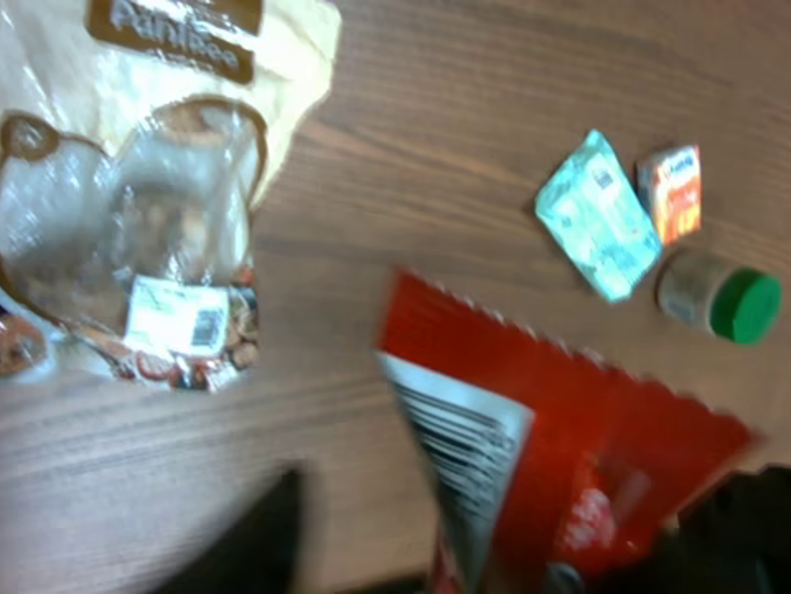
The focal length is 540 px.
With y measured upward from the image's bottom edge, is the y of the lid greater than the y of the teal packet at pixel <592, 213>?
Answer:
no
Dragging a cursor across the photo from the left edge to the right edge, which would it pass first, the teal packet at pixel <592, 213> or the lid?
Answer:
the teal packet
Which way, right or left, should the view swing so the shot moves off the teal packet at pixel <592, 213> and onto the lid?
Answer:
right
